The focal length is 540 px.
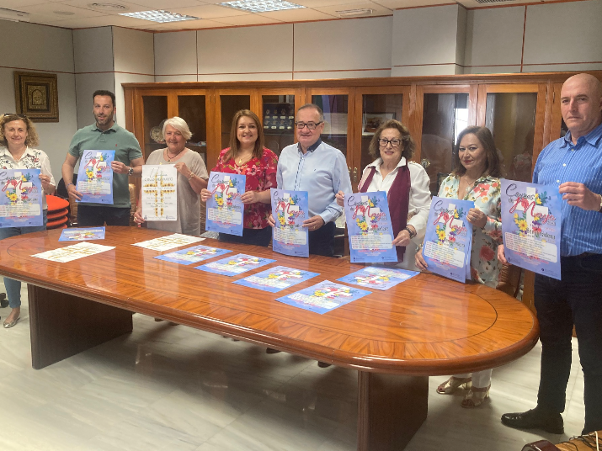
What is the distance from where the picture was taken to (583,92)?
2.20m

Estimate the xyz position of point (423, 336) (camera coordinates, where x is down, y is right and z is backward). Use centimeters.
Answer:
(40, 44, -191)

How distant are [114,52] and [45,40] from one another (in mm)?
814

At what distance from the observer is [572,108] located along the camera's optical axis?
224cm

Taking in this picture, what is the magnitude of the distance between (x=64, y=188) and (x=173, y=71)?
1871 mm

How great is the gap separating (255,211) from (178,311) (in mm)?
1340

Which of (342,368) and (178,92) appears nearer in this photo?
(342,368)

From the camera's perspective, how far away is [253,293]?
2397 millimetres

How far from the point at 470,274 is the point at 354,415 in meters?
0.97

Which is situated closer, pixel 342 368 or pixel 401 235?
pixel 401 235

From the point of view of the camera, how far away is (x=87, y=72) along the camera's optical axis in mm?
6241

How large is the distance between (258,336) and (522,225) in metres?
1.26

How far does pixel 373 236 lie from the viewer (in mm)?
2747

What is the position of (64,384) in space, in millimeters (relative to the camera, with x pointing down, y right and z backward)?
(935, -1385, -3165)

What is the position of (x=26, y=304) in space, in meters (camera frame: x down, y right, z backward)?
(0.67, -2.35, -4.63)

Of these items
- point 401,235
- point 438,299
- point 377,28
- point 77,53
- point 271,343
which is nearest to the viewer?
point 271,343

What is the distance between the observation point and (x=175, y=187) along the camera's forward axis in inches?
140

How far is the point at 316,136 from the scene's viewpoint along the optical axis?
10.5ft

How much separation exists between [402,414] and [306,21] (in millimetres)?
4169

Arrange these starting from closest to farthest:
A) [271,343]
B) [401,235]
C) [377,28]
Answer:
[271,343] < [401,235] < [377,28]

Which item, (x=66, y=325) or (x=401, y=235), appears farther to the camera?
(x=66, y=325)

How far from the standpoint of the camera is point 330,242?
339 centimetres

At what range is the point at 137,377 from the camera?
327 centimetres
